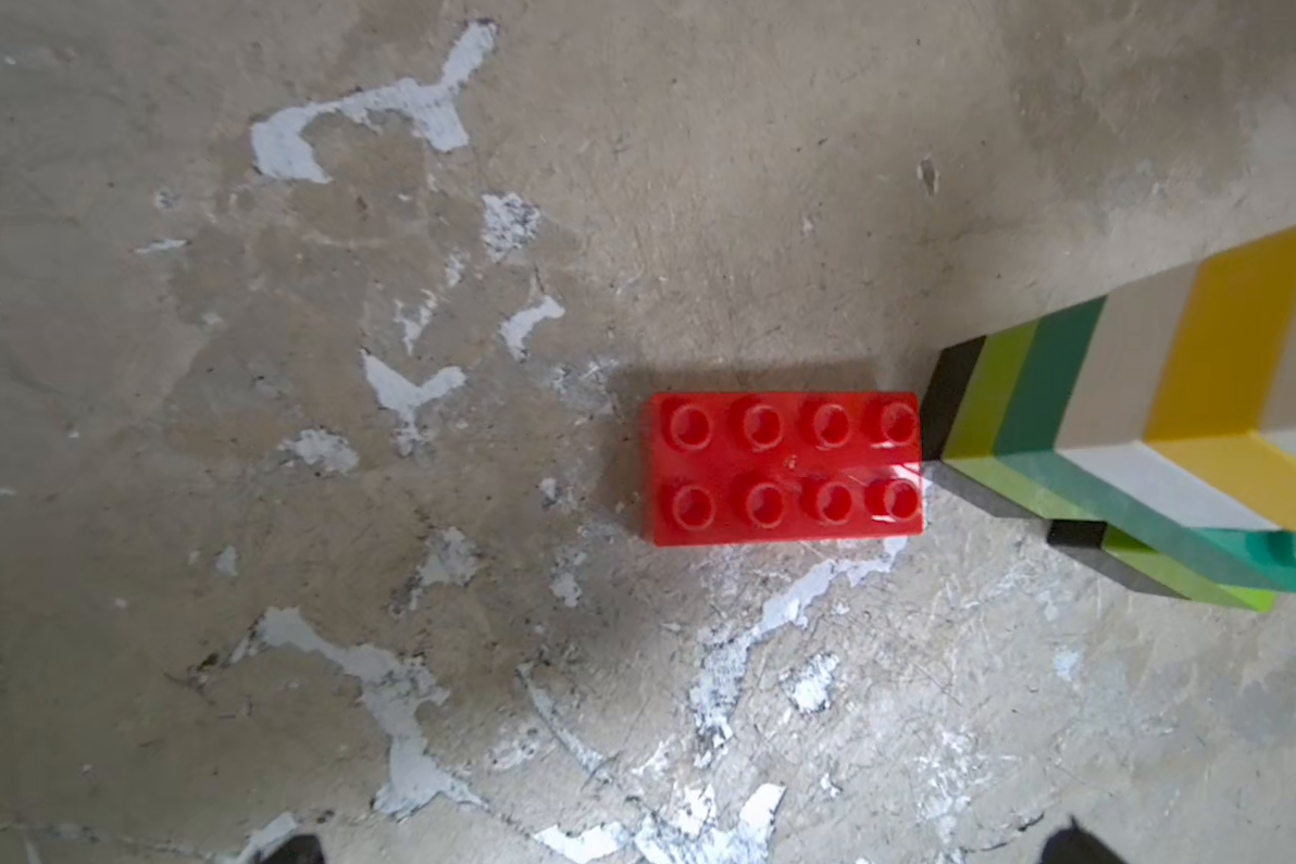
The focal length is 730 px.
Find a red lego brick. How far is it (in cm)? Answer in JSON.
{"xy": [788, 464], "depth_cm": 16.5}
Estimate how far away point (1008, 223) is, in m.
0.202
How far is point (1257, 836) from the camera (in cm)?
21.1
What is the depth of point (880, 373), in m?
0.191
